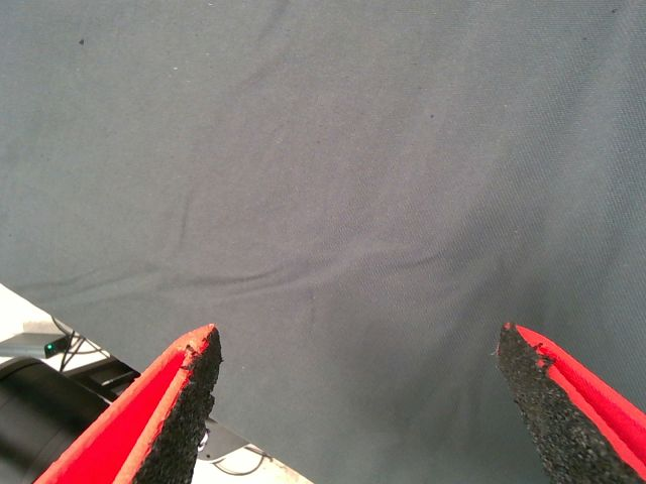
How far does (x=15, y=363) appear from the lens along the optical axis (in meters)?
0.473

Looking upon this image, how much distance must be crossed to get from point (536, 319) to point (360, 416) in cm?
9.3

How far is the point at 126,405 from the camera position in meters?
0.068

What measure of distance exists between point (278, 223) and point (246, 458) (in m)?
1.355

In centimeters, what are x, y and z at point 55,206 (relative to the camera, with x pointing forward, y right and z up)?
(20.7, -14.6, 2.3)

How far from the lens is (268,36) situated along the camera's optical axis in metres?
0.169

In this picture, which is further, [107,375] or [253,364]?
[107,375]

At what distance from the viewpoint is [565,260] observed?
15.9 cm

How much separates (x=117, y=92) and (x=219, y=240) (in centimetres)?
8.8

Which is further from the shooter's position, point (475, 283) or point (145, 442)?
point (475, 283)

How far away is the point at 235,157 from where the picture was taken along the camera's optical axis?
18.1cm

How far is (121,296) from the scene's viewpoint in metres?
0.207

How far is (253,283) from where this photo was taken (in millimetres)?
191

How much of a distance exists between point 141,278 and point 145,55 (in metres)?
0.110

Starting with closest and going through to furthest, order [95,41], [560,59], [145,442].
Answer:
1. [145,442]
2. [560,59]
3. [95,41]

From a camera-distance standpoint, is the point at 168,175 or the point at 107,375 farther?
the point at 107,375

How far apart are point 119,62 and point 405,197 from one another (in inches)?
5.94

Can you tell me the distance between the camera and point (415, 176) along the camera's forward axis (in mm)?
166

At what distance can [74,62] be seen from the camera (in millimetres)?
190

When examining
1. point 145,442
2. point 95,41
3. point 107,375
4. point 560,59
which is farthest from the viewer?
point 107,375

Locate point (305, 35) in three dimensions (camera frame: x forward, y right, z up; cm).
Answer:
(16.6, -0.9, 9.2)

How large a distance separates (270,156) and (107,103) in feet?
0.290

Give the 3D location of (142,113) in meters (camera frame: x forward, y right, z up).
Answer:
(0.187, -0.089, 0.066)
